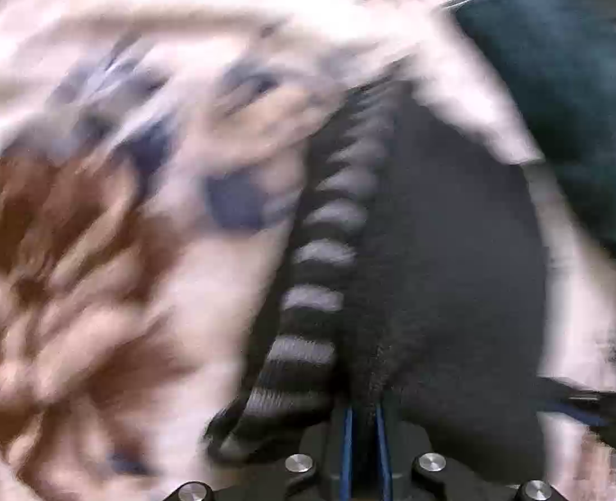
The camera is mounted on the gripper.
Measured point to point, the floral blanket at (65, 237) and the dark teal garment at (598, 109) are 614 millimeters apart.
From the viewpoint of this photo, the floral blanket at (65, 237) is 128 millimeters away.
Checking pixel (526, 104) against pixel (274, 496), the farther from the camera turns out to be pixel (526, 104).
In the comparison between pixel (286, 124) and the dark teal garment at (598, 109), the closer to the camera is pixel (286, 124).
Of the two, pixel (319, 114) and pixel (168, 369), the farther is pixel (319, 114).
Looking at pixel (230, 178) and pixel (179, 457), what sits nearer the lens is pixel (179, 457).
